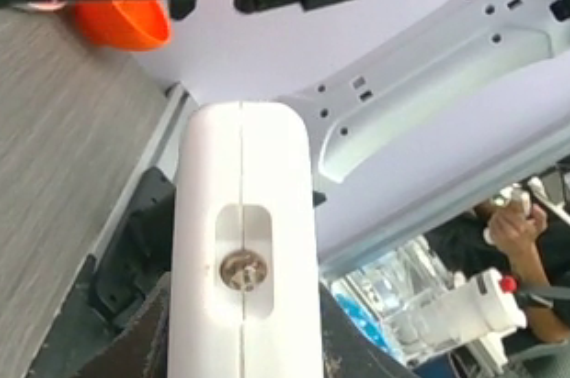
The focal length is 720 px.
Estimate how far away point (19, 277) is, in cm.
42.6
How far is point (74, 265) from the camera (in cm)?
47.9
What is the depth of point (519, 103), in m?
0.802
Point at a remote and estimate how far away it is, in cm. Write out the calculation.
Position in the image: (245, 290)
Edges: (170, 322), (319, 322)
Span in the image = 319 - 170 = 149 px
True span ≈ 1.6 cm
Distance = focal length × true span / span in the image = 720 × 1.6 / 149 = 7.7 cm
